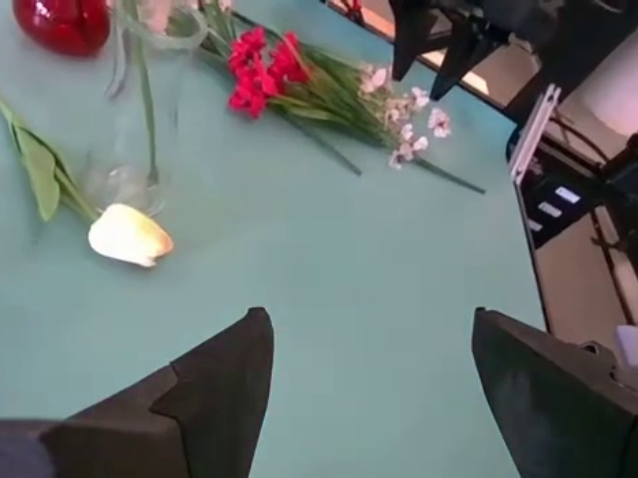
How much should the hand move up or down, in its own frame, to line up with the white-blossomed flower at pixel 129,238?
32 mm down

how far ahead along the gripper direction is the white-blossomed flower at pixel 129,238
165 mm

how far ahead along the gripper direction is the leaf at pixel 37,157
194 mm

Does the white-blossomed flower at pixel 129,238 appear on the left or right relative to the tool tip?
left

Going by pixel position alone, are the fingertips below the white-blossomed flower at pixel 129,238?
yes

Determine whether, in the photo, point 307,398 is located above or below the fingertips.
below

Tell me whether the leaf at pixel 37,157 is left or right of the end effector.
left

